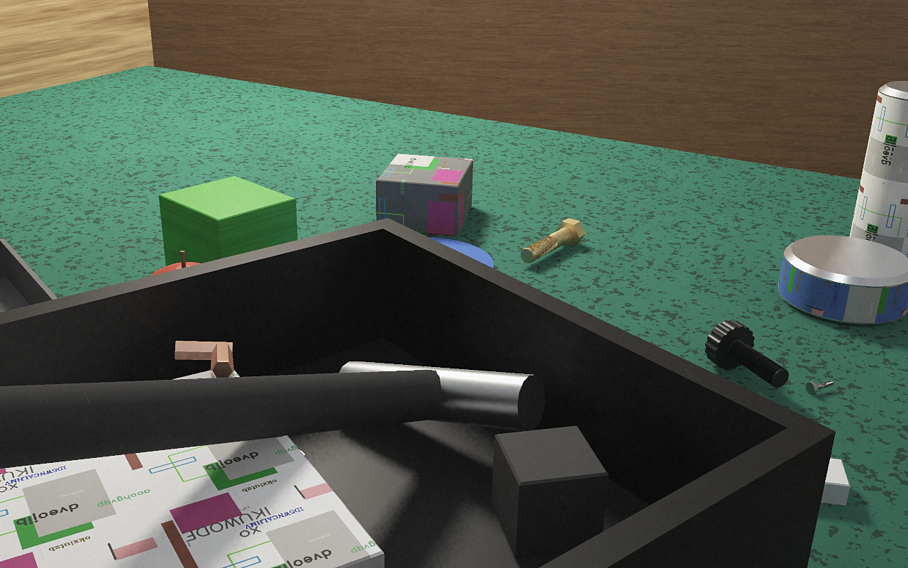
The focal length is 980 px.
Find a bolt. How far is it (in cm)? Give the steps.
Position in the image: (739, 351)
Opposite edges: (711, 332), (785, 382)
Size in pixels = sqrt((785 - 711)^2 + (382 - 332)^2) = 89 px
Physical size: about 5.2 cm
Distance = focal length * physical size / size in pixels = 980 * 5.2 / 89 = 57.3 cm
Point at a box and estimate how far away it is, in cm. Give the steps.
Position in the image: (224, 220)
Opposite edges: (162, 233), (295, 200)
Size in pixels = sqrt((295 - 162)^2 + (233 - 200)^2) = 137 px
Physical size: about 9.7 cm
Distance = focal length * physical size / size in pixels = 980 * 9.7 / 137 = 69.4 cm
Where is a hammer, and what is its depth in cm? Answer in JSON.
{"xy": [251, 409], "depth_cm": 37.2}
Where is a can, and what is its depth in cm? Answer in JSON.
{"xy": [845, 280], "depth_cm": 63.3}
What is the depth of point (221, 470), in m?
0.376
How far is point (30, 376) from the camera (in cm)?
47.0
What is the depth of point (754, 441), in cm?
40.1
